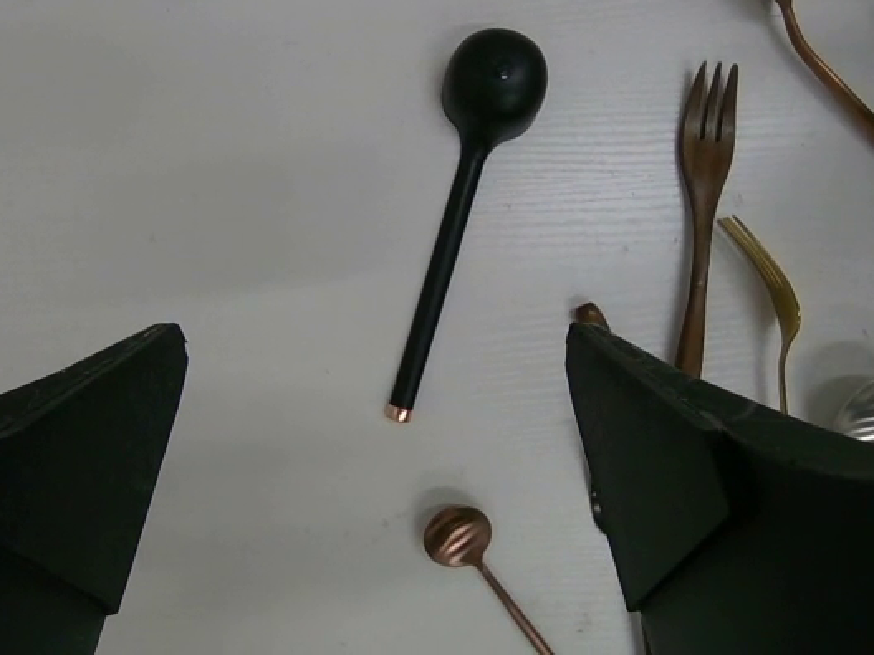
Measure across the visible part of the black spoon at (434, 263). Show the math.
True size ≈ 17.0 cm
Edges: (386, 410), (512, 32)
Apparent size = √((512 − 386)² + (410 − 32)²) = 398 px
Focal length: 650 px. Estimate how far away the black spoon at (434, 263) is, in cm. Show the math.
Distance from the camera = focal length × true size ÷ apparent size = 650 × 17.0 ÷ 398 = 27.8 cm
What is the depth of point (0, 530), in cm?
8.1
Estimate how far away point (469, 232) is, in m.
0.289
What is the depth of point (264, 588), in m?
0.284
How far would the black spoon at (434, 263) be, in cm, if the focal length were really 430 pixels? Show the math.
Distance from the camera = focal length × true size ÷ apparent size = 430 × 17.0 ÷ 398 = 18.4 cm
